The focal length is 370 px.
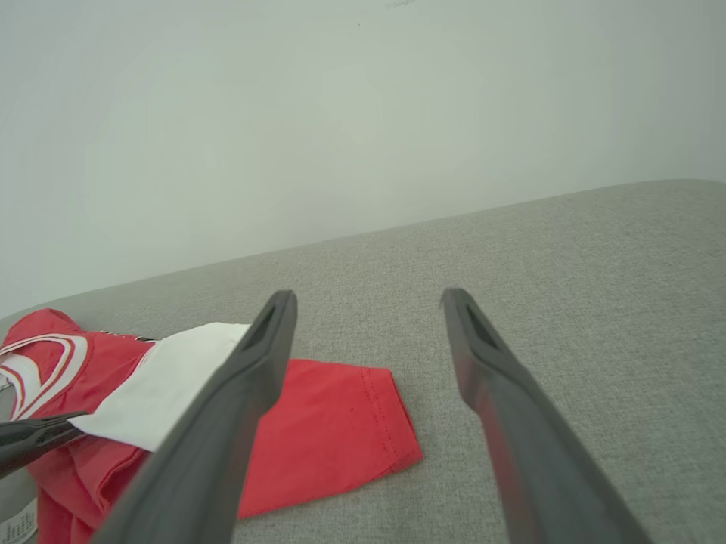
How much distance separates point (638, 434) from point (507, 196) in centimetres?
42.7

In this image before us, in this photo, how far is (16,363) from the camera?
352mm

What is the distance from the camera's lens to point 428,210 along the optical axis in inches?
22.73

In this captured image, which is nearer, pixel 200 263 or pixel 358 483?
pixel 358 483

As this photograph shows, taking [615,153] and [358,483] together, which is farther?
[615,153]

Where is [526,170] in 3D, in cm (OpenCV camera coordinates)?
(23.4, -14.5, 53.1)

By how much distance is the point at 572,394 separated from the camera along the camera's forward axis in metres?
0.206

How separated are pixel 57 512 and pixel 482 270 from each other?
33.9cm

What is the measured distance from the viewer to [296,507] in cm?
19.1

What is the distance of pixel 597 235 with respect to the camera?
0.335 meters

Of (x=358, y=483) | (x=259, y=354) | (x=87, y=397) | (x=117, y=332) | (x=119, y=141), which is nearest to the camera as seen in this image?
(x=259, y=354)

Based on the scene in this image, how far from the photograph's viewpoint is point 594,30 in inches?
16.98

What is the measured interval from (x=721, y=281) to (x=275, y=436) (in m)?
0.315

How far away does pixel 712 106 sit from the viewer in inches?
18.23

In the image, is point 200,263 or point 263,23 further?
point 200,263

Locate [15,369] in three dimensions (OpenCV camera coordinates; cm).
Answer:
(-33.6, 9.4, 34.4)

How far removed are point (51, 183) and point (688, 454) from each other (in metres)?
0.843

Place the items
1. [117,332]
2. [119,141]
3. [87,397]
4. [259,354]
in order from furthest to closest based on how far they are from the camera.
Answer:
[119,141], [117,332], [87,397], [259,354]

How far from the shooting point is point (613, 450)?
0.585 ft

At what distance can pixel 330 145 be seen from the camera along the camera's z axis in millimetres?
538

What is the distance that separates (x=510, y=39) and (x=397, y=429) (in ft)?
1.542

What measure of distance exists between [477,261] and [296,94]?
34.7 cm

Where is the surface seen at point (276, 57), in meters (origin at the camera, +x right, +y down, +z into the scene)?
(-0.113, -0.282, 0.482)
